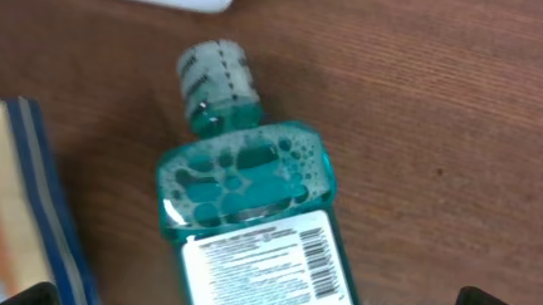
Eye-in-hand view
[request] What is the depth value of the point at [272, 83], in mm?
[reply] 207
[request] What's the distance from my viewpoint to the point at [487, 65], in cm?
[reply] 21.5
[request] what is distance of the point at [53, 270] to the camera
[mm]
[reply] 136
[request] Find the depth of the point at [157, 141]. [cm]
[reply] 19.8
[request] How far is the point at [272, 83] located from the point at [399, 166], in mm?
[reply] 75
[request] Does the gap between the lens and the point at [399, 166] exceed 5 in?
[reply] yep
